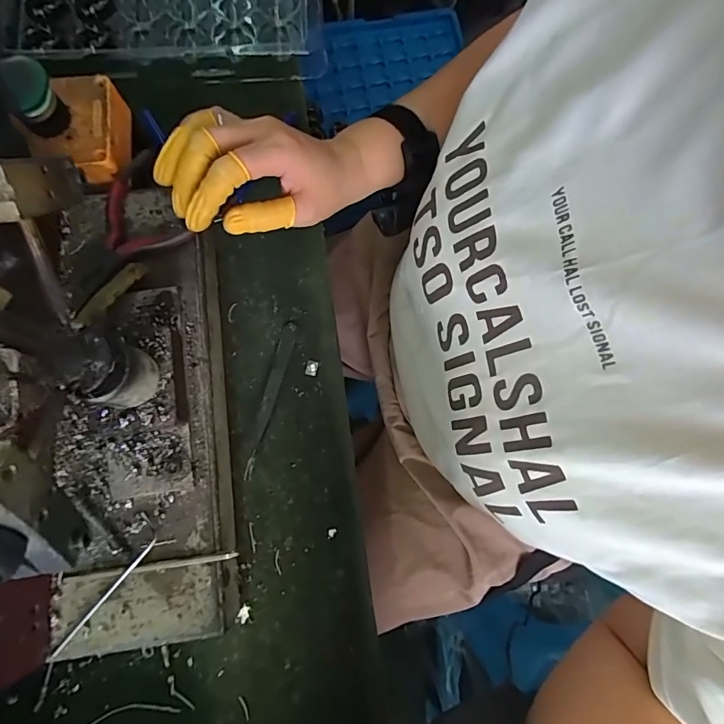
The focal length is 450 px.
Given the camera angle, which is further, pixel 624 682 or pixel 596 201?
pixel 624 682

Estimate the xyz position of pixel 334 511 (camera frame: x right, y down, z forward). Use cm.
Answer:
(-2.0, 10.9, 33.2)

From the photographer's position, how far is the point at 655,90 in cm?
19.1

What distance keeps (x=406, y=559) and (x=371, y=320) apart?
10.40 inches

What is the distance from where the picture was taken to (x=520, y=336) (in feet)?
0.824

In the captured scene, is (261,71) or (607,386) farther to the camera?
(261,71)

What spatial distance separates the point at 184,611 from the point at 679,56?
0.368m

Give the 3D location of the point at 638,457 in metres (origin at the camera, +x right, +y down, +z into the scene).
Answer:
(0.121, 0.042, 0.199)

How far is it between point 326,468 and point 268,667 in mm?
137

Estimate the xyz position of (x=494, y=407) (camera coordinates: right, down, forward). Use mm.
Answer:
(77, 27, 264)

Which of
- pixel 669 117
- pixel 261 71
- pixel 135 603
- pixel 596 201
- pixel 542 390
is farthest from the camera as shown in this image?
pixel 261 71

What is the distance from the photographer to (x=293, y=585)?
1.054ft

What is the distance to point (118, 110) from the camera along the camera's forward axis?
1.077 ft

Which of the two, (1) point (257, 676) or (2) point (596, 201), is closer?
(2) point (596, 201)

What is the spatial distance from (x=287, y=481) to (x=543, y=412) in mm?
188

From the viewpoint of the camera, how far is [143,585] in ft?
0.891

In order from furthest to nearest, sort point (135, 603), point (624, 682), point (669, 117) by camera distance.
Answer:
point (624, 682), point (135, 603), point (669, 117)

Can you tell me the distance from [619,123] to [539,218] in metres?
0.051

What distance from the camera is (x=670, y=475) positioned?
0.190m

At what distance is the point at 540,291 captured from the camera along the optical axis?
0.234 m

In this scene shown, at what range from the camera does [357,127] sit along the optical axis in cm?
36.1

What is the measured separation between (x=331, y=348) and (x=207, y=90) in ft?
0.838

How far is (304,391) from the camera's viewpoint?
0.347 m
